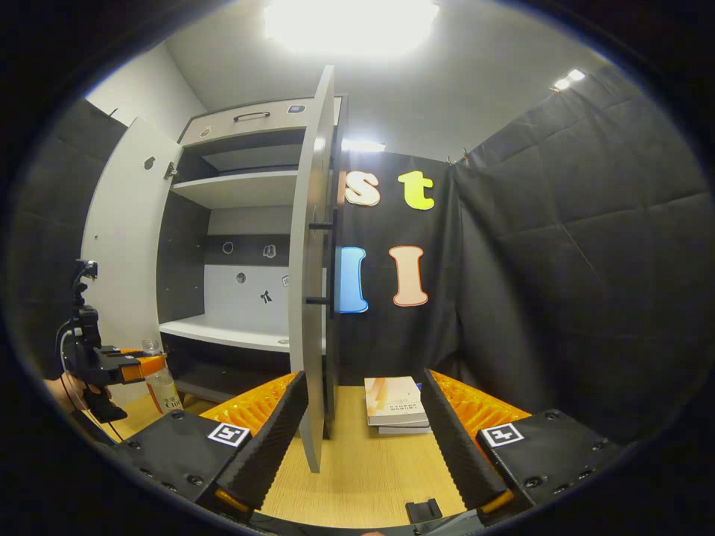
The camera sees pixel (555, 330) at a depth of twenty-one inches.
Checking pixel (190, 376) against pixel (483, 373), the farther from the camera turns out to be pixel (483, 373).
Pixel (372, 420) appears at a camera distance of twenty-one inches.
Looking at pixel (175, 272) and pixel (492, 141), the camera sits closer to pixel (175, 272).
